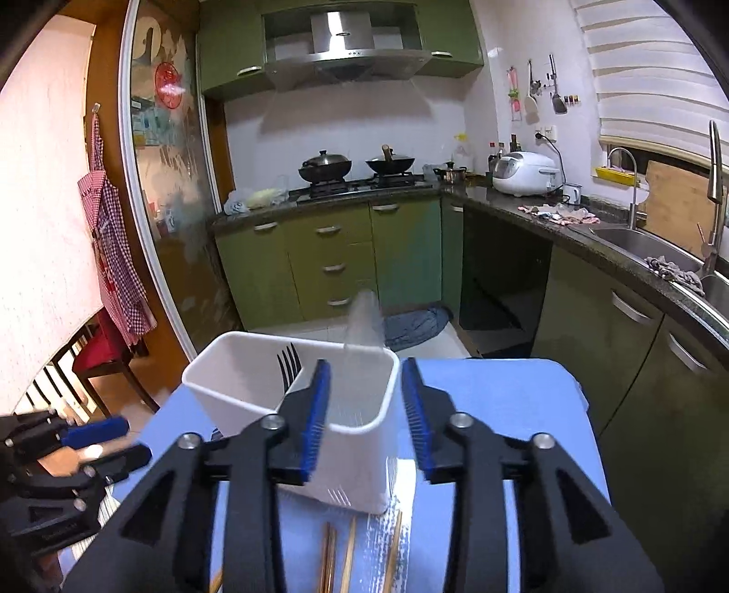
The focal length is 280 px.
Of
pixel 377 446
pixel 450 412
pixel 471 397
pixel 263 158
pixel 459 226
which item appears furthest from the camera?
pixel 263 158

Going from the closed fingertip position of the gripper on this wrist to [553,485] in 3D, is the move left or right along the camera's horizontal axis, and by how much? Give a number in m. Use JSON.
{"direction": "right", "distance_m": 0.046}

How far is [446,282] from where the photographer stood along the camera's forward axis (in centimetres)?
162.0

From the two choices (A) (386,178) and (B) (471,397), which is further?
(A) (386,178)

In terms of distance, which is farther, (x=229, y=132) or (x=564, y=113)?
(x=229, y=132)

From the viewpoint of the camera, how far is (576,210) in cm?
74.9

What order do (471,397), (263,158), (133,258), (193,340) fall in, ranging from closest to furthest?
(471,397) → (133,258) → (193,340) → (263,158)

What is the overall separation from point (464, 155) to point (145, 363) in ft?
9.19

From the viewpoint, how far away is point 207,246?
1.35 meters

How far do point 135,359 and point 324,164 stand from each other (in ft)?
6.58

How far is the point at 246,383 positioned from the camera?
212 millimetres

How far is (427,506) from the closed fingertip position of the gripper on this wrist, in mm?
176

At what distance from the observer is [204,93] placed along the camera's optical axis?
1149 mm

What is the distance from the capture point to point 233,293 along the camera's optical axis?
157.4cm

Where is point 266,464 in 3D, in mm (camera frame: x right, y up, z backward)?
(-25, -42, -60)

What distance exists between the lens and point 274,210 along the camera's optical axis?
1.38 meters

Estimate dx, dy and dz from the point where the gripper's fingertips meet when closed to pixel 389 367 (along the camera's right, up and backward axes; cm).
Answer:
(1.4, -0.1, -2.6)

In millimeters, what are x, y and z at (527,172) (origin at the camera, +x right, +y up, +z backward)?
(725, 565, -980)

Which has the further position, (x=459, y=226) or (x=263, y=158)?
(x=263, y=158)

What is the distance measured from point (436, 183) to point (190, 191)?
139.6 cm

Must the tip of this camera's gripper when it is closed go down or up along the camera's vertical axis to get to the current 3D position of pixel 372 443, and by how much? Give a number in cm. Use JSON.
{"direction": "down", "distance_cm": 3.4}

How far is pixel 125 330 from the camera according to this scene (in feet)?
2.87

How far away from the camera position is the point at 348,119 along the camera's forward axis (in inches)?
64.28

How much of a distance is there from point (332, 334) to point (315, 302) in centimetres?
22.6

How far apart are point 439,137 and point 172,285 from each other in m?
1.92

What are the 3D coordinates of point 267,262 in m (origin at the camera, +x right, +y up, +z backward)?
(-0.531, 0.219, -1.500)

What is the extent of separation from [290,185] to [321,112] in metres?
0.57
